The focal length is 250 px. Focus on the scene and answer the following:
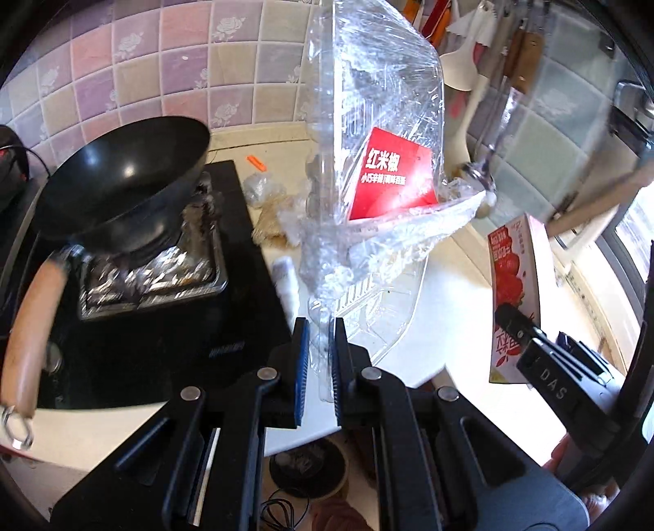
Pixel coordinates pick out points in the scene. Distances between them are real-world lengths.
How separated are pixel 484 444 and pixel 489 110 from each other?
0.453 meters

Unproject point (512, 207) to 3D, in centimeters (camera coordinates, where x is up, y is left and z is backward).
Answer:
(8.8, -32.3, -32.5)

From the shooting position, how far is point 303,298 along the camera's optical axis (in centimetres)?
28.0

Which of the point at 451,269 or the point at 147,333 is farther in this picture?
the point at 451,269

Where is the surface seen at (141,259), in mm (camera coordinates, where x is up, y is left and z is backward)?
(0, 212, -240)

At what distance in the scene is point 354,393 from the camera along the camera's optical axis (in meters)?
0.071

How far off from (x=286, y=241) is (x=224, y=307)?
123mm

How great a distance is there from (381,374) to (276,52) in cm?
61.5

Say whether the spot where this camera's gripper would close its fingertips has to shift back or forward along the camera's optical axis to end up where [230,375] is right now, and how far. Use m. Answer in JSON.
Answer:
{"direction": "forward", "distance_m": 0.076}

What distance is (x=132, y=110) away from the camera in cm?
36.5

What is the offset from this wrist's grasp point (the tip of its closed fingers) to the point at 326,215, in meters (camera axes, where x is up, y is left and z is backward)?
(0.052, -0.002, 0.033)

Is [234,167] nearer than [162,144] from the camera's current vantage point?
No

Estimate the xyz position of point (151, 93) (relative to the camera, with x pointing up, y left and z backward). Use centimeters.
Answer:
(36.6, 37.4, -36.3)

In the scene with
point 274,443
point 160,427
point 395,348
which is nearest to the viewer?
point 160,427

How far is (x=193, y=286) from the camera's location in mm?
252

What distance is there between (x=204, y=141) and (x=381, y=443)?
0.312 m

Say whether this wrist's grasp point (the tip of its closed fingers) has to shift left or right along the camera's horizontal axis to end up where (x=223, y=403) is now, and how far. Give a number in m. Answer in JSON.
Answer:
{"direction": "left", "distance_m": 0.030}

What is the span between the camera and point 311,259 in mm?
101

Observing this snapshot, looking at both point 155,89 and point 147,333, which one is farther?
point 155,89

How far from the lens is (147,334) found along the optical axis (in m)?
0.208

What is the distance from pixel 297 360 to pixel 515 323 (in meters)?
0.172

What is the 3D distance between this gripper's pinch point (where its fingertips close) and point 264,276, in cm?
17.1

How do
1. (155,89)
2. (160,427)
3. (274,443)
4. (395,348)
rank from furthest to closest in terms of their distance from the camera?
1. (155,89)
2. (395,348)
3. (274,443)
4. (160,427)

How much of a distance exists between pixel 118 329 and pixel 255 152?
1.409ft

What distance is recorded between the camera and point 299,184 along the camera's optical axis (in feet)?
1.422

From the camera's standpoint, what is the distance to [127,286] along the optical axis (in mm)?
228

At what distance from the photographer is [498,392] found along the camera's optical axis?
23.1cm
